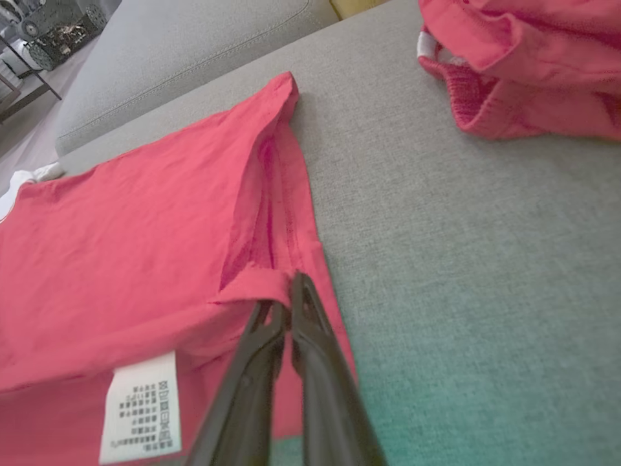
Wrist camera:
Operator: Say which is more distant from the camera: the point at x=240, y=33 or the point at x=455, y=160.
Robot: point at x=240, y=33
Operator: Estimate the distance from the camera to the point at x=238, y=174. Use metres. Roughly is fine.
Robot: 0.21
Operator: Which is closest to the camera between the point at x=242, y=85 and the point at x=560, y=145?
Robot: point at x=560, y=145
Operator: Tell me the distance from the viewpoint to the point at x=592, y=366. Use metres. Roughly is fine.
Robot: 0.11
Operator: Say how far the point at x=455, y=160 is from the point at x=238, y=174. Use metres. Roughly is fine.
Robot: 0.13
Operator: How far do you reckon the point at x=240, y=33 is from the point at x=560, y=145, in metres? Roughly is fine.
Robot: 0.49
